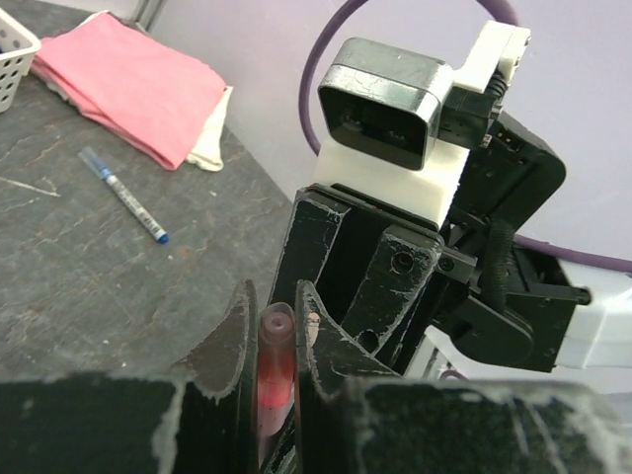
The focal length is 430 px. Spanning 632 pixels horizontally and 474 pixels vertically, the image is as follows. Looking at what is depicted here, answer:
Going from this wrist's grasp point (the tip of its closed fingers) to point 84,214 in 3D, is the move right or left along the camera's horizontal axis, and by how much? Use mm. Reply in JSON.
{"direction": "left", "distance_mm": 213}

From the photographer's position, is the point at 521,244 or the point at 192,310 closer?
the point at 521,244

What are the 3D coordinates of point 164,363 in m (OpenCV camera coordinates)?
(-0.132, 0.110, 0.361)

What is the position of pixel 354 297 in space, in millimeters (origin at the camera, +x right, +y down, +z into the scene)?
(14, 23, 166)

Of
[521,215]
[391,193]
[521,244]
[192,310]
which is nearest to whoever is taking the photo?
[391,193]

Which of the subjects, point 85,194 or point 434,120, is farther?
point 85,194

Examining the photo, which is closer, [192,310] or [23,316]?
[23,316]

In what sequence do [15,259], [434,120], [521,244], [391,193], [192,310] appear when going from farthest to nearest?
[192,310], [15,259], [521,244], [391,193], [434,120]

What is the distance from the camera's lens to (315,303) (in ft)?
0.394

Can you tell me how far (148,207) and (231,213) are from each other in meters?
0.121

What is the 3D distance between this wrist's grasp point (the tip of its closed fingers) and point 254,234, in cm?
42.1

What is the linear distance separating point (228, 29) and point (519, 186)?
24.48 inches

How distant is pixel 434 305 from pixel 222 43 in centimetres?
66.6

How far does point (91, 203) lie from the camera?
413mm

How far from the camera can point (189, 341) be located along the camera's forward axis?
39.2 cm

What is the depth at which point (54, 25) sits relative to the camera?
55.9 cm

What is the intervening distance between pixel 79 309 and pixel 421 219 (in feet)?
0.970

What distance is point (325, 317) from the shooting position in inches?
4.29

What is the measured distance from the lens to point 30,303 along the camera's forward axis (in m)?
0.315

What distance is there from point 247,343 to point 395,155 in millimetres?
106

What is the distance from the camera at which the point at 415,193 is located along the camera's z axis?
0.583 ft

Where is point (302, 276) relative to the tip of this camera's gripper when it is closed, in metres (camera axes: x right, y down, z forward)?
(0.007, -0.003, 0.025)

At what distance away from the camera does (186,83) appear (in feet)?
1.977

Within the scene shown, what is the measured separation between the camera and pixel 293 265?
17.5 centimetres

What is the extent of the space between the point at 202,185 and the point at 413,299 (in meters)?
0.445

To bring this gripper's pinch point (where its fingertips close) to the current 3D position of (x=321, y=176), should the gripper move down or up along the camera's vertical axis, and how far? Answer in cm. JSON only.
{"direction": "up", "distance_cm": 4.6}

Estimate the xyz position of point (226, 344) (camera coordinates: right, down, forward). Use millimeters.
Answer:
(-19, 23, 89)
